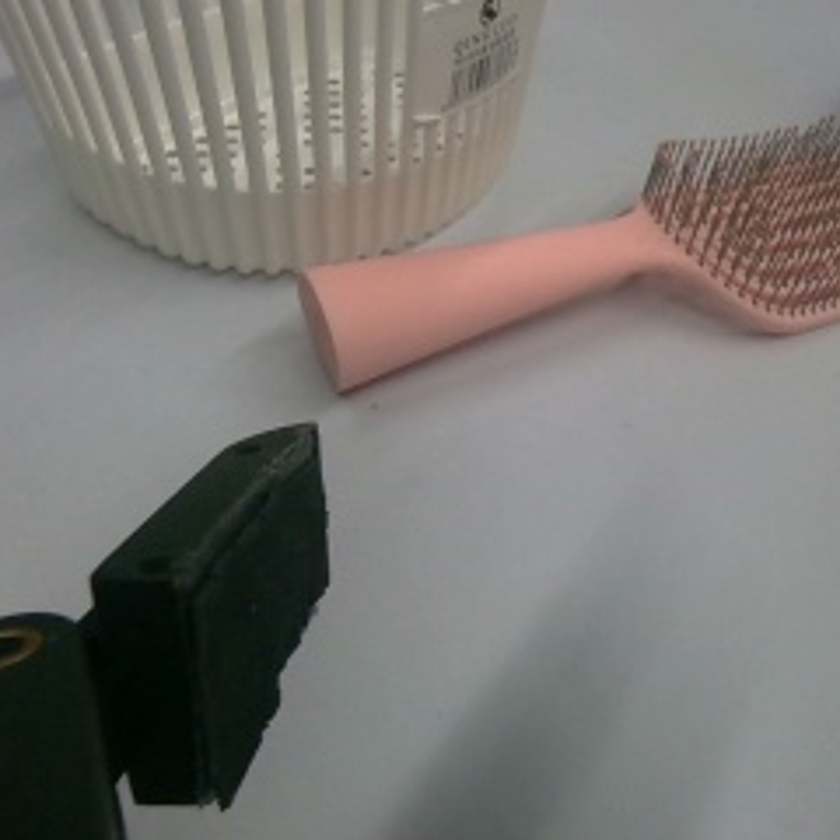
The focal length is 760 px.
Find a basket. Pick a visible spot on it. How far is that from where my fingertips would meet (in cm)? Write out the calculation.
Where the fingertips would meet: pixel (600, 470), depth ≈ 11.4 cm
Basket: pixel (281, 131), depth ≈ 17.6 cm
Forward = object depth - fingertip depth = 17.6 - 11.4 = 6.2 cm
Right of the fingertips ≈ -6.9 cm
Down from the fingertips ≈ -7.5 cm
Total distance = √(forward² + right² + down²) = √(6.2² + (-6.9)² + (-7.5)²) = 11.9 cm
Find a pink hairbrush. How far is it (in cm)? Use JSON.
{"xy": [789, 218], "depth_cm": 25.8}
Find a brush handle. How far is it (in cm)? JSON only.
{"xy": [393, 306], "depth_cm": 18.3}
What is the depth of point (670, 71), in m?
0.345
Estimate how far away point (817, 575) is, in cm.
18.5
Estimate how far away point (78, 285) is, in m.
0.203
